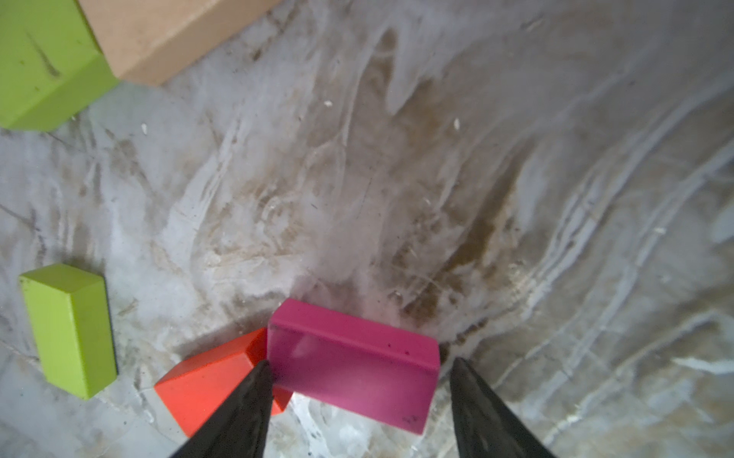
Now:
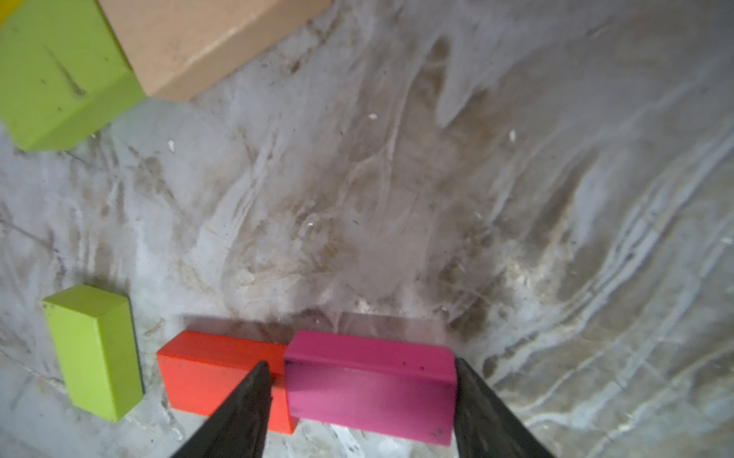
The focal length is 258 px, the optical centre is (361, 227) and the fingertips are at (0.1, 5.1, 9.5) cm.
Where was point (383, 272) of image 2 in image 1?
[340, 256]
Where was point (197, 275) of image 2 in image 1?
[168, 256]
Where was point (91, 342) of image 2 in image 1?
[64, 318]
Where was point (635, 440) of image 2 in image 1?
[583, 431]
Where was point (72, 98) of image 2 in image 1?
[48, 78]
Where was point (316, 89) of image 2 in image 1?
[276, 77]
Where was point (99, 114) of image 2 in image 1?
[75, 96]
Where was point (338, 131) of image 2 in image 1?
[297, 117]
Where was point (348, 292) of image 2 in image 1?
[308, 276]
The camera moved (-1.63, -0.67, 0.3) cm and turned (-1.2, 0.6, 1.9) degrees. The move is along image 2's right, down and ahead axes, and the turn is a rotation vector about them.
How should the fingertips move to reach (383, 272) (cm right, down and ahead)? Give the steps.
Same point in image 1: (340, 256)
Lens distortion: small
Corrected for the turn = (340, 256) rotated by (1.2, -0.6, -1.9) degrees = (338, 251)
Shift in x = 338 − 383 = -45 px
Pixels from centre = 338 − 361 = -23 px
Depth = (focal length × move right − pixels from centre × move ahead) / shift = (258 × (-1.63) − (-23) × 0.3) / (-45) = (-420.54 − (-6.9)) / (-45) = -413.64 / (-45) = 9.2 cm
Right of the camera = (x − centre x) × depth / focal length = (383 − 361) × 9.2 / 258 = 0.8 cm
Down from the camera = (y − centre y) × depth / focal length = (272 − 227) × 9.2 / 258 = 1.6 cm
From the fingertips = (right, down, depth) − fingertips = (0.8, 1.6, 9.2) − (0.1, 5.1, 9.5) = (0.7, -3.5, -0.3) cm
Is that point where the fingertips would close? no
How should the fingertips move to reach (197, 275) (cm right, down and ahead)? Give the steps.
Same point in image 1: (168, 256)
Lens distortion: small
Corrected for the turn = (168, 256) rotated by (1.2, -0.6, -1.9) degrees = (165, 257)
Shift in x = 165 − 197 = -32 px
Pixels from centre = 165 − 361 = -196 px
Depth = (focal length × move right − pixels from centre × move ahead) / shift = (258 × (-1.63) − (-196) × 0.3) / (-32) = (-420.54 − (-58.8)) / (-32) = -361.74 / (-32) = 11.3 cm
Right of the camera = (x − centre x) × depth / focal length = (197 − 361) × 11.3 / 258 = -7.2 cm
Down from the camera = (y − centre y) × depth / focal length = (275 − 227) × 11.3 / 258 = 2.1 cm
From the fingertips = (right, down, depth) − fingertips = (-7.2, 2.1, 11.3) − (0.1, 5.1, 9.5) = (-7.3, -3.0, 1.8) cm
Is that point where the fingertips would close? no
